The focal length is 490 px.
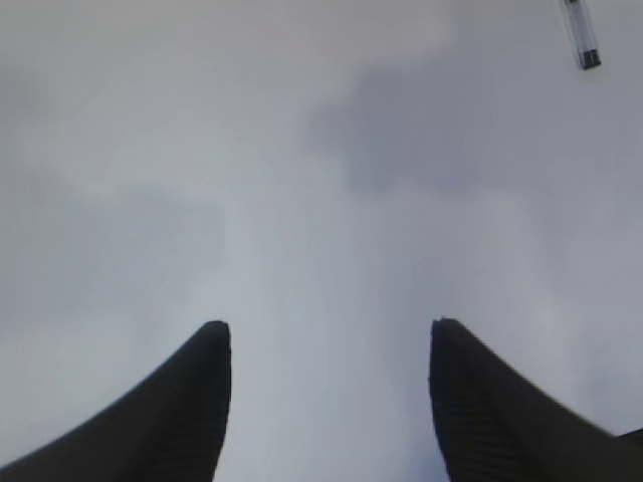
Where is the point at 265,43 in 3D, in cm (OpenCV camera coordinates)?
(-3.1, -9.8, 26.8)

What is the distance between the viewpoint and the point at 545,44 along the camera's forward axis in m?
0.27

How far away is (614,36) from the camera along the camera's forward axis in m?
0.27

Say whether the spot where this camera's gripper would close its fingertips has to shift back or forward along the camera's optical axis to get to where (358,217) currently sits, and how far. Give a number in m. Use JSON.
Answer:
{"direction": "forward", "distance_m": 0.148}

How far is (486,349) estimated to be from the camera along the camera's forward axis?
101mm

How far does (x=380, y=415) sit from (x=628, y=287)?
152mm

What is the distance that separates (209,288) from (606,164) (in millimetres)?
226

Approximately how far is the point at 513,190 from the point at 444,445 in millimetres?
191

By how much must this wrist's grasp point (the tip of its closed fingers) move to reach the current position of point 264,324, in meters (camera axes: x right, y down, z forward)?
(-0.033, 0.023, 0.147)

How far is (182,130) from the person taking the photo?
0.876 feet

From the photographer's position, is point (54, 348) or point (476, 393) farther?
point (54, 348)

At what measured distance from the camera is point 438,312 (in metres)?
0.27

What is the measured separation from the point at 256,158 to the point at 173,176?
0.05 m

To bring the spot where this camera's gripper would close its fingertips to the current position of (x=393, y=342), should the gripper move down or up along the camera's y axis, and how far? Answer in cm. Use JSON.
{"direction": "down", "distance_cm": 3.3}

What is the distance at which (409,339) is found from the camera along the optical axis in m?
0.27

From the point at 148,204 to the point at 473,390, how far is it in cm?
21.8

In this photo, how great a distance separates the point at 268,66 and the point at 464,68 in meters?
0.11

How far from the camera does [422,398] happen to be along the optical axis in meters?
0.27

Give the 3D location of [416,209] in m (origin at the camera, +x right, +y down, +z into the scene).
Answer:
(0.051, -0.008, 0.269)

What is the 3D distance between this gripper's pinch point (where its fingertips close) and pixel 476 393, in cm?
4.1

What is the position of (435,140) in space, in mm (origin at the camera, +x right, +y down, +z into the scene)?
(62, -46, 270)

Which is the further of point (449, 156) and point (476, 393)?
point (449, 156)

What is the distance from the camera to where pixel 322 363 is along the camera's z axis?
0.879 feet

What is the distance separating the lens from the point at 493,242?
0.886 ft
